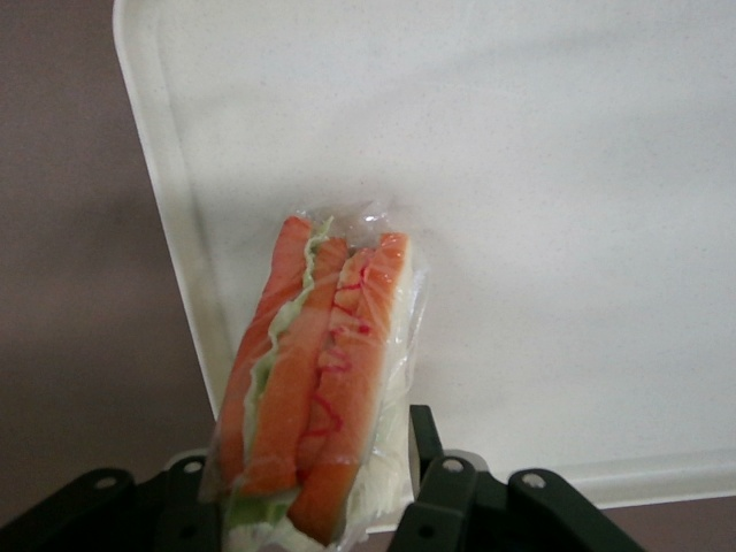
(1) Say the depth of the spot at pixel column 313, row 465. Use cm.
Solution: 11 centimetres
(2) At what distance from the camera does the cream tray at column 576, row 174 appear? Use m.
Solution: 0.19 metres
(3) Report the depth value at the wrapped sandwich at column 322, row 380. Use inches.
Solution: 5 inches
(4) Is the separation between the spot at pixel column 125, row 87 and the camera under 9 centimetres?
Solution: No
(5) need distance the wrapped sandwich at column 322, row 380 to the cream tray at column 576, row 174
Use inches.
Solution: 5 inches
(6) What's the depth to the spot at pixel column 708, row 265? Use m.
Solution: 0.20 metres
